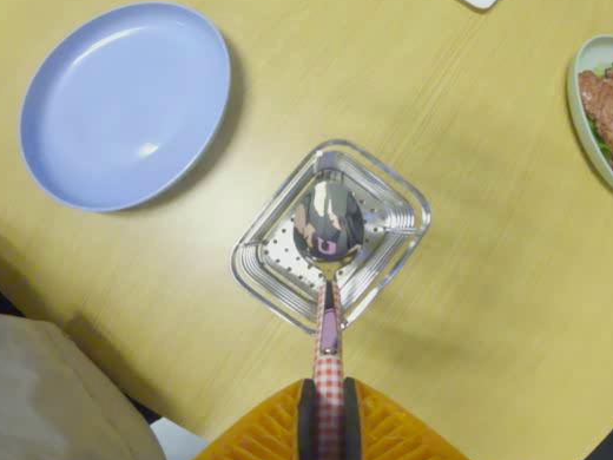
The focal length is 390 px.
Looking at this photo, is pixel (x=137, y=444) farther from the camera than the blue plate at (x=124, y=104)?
No
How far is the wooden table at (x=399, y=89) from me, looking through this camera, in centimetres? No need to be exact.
31
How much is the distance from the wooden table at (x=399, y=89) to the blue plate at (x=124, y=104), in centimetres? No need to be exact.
24
